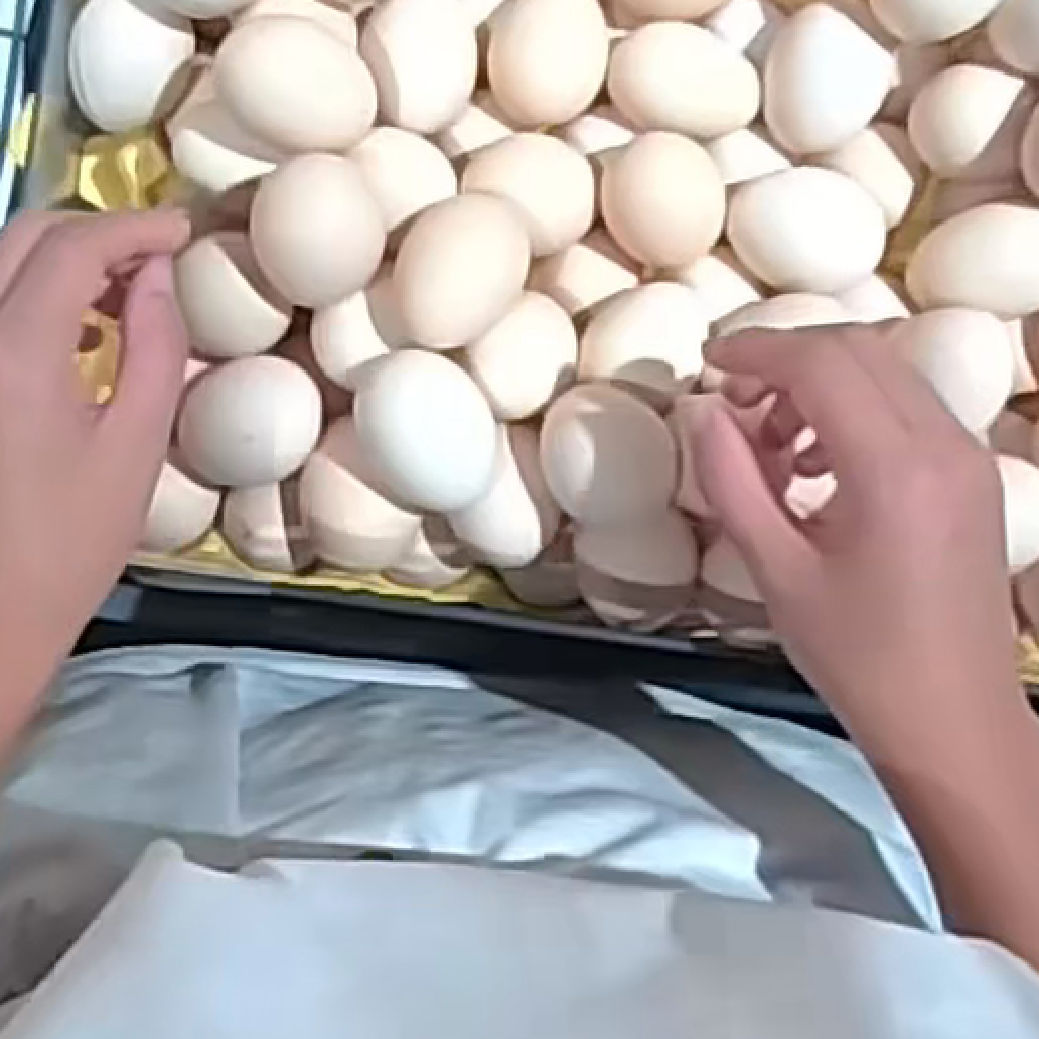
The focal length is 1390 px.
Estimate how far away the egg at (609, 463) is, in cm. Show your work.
Endpoints: (608, 384), (608, 525)
Physical size ≈ 4.7 cm
Size in pixels = 525 - 384 = 141 px
Distance from the camera = focal length · physical size / size in pixels = 1390 · 4.7 / 141 = 46.3 cm
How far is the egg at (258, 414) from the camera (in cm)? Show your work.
Endpoints: (177, 423), (323, 423)
Physical size ≈ 5.0 cm
Size in pixels = 323 - 177 = 146 px
Distance from the camera = focal length · physical size / size in pixels = 1390 · 5.0 / 146 = 47.6 cm
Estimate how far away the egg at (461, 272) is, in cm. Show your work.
Endpoints: (461, 195), (461, 349)
Physical size ≈ 5.2 cm
Size in pixels = 349 - 195 = 154 px
Distance from the camera = focal length · physical size / size in pixels = 1390 · 5.2 / 154 = 46.9 cm
